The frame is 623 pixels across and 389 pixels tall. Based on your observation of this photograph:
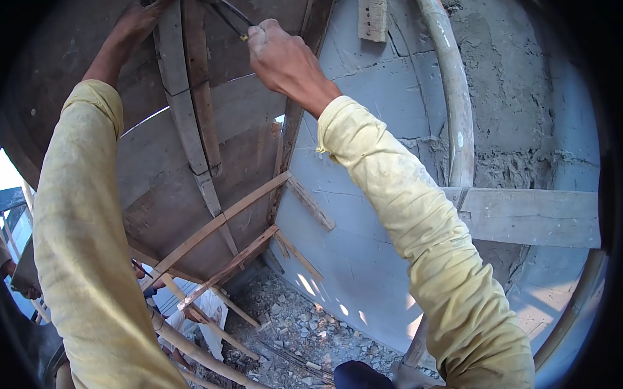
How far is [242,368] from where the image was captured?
57.84 inches

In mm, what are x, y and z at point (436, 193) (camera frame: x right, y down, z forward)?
(135, -2, 192)

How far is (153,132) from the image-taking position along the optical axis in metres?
0.34

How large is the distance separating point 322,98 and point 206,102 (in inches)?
11.23

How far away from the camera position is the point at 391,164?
0.20 m

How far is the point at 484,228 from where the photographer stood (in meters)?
0.21

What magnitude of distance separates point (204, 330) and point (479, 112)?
3.04 meters

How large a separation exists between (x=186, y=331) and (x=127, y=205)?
278.7 centimetres

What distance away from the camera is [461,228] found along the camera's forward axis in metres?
0.18

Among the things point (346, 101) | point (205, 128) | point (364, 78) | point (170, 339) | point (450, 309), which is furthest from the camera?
point (170, 339)

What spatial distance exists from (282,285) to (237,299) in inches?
28.06

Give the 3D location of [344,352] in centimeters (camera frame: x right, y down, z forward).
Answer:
(32.7, 143.0, 144.9)

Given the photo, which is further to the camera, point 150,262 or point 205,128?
point 150,262

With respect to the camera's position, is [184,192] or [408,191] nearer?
[408,191]

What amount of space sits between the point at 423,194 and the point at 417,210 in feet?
0.06

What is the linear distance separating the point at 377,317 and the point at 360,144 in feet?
4.61

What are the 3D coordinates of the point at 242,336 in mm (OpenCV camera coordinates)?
(-807, 1685, 1912)

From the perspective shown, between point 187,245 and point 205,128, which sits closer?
point 205,128

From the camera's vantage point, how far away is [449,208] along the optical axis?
0.610 ft

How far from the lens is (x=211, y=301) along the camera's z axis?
197.7cm

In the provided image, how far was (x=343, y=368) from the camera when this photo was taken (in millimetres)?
515

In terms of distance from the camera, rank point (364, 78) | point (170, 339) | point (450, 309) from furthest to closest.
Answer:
point (170, 339) → point (364, 78) → point (450, 309)

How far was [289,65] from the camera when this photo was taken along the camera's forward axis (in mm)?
201
